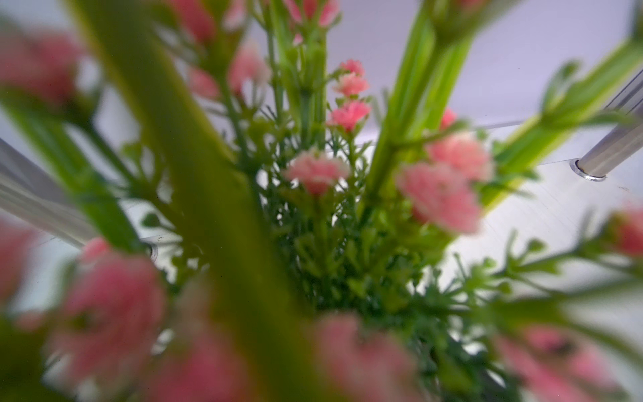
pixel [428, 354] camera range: 7.7 cm
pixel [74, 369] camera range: 6.5 cm
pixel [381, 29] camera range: 28.3 cm
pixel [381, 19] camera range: 27.5 cm
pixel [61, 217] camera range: 12.5 cm
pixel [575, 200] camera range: 22.5 cm
